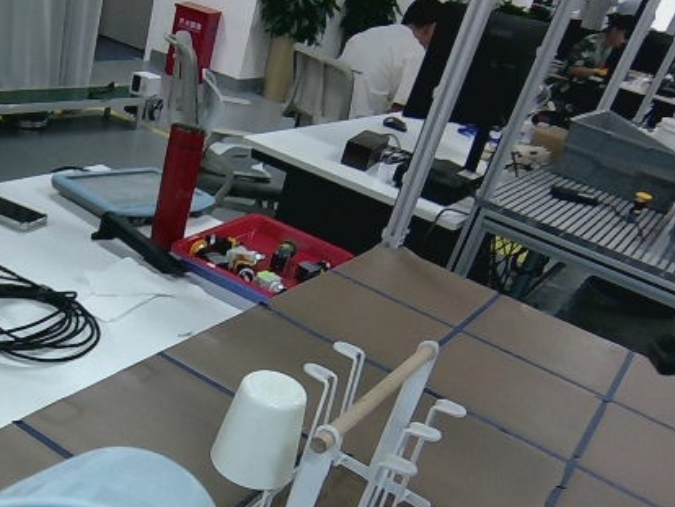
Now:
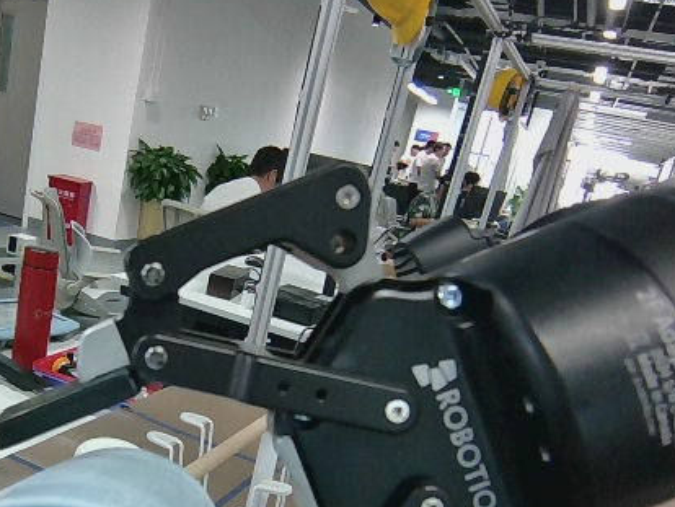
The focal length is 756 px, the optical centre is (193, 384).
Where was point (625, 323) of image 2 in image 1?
out of view
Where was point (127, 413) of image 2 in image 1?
[271, 314]
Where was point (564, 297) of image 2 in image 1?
out of view
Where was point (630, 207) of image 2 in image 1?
moved
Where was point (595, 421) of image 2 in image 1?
out of view
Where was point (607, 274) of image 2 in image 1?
out of view
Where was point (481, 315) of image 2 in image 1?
moved
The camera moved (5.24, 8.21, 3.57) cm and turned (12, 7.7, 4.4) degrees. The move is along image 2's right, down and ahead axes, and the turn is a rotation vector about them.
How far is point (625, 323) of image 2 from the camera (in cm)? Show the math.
Same point in image 1: out of view, so can't triangulate
Estimated depth ≈ 16.2 cm
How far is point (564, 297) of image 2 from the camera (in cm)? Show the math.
Same point in image 1: out of view, so can't triangulate
Estimated depth ≈ 16.7 cm
